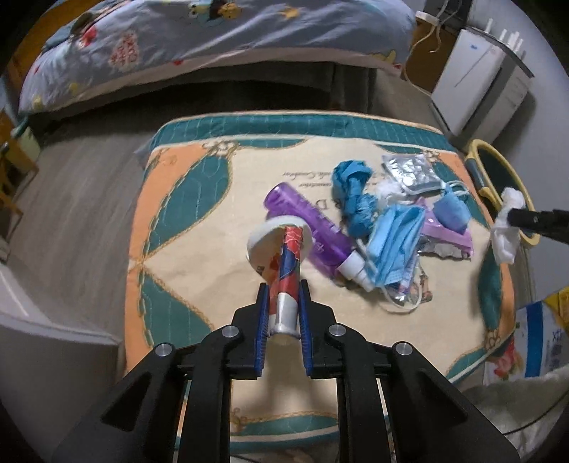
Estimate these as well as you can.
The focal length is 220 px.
(1) Work out how far the spot at pixel column 359, row 315 is from the camera's viewpoint.
A: 18.0 cm
B: 11.3 cm
C: 7.1 cm
D: 4.4 cm
Solution: A
(2) Work out how far the spot at pixel column 259, row 337 is from the spot at pixel column 393, row 165.
A: 3.3 cm
B: 6.6 cm
C: 13.2 cm
D: 26.5 cm
Solution: D
(3) the depth at the spot at pixel column 259, row 337?
A: 4.9 cm
B: 7.5 cm
Solution: B
(4) How far back from the lens is the spot at pixel column 380, row 275?
A: 33.6 cm
B: 16.8 cm
Solution: B
(5) Is the gap between the camera and the spot at pixel column 393, row 165 smaller than 50 cm?
A: Yes
B: No
Solution: A
